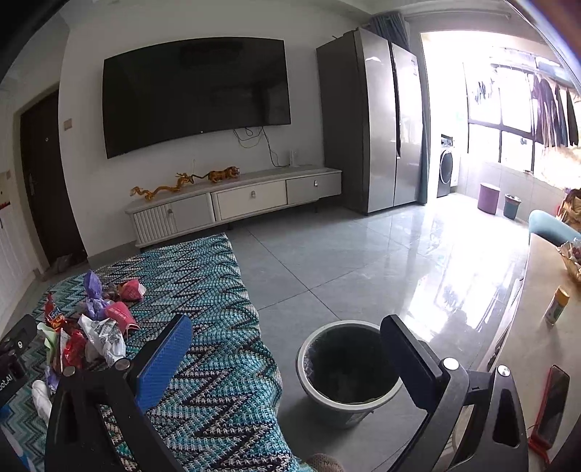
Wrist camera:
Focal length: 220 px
### Distance of the tall fridge at [370, 119] from camera < 200 cm?
[A] No
[B] Yes
B

### What depth would a depth sensor at the camera report for the round grey bin at [348, 374]?
[A] 78 cm
[B] 55 cm
B

### Less than 85 cm from the camera: is that where the spot at pixel [240, 235] is?
[A] No
[B] Yes
A

### From the camera, how far is the spot at pixel [165, 294]?
[A] 19 cm
[B] 34 cm
B

### Measure the spot at pixel [399, 336] to the tall fridge at [370, 119], straight line.
[A] 308 cm
[B] 185 cm
B

